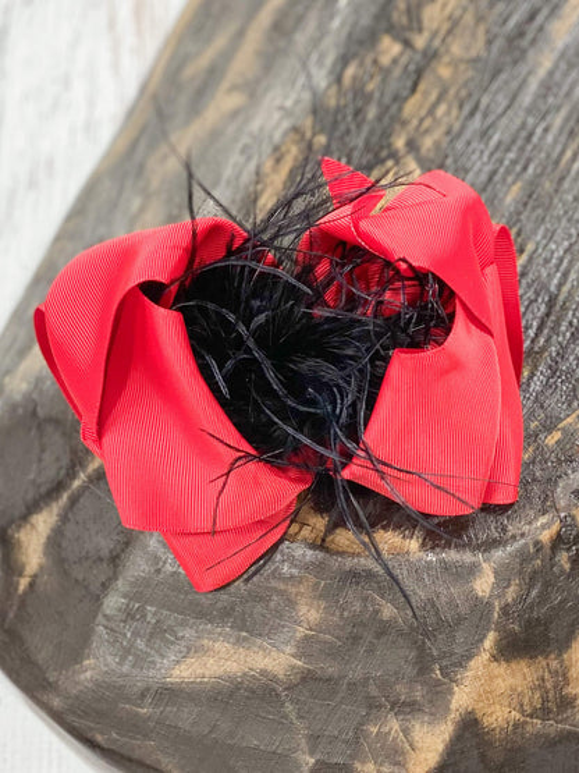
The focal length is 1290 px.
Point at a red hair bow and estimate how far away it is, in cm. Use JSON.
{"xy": [198, 435], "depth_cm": 35.9}
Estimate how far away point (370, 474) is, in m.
0.363
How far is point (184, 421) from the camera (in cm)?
36.0
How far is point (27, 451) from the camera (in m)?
0.432
